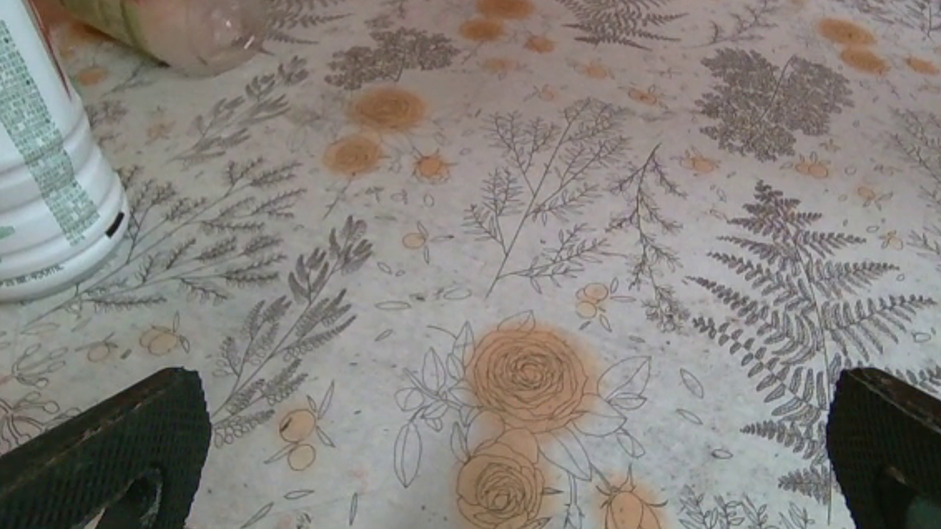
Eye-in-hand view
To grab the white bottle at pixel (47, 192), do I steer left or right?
left
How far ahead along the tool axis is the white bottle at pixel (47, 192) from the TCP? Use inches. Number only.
4.6
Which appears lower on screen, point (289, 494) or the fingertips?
point (289, 494)
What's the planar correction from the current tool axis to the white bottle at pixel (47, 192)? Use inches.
left 6.1 and down 1.1
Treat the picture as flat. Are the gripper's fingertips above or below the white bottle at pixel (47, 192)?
below
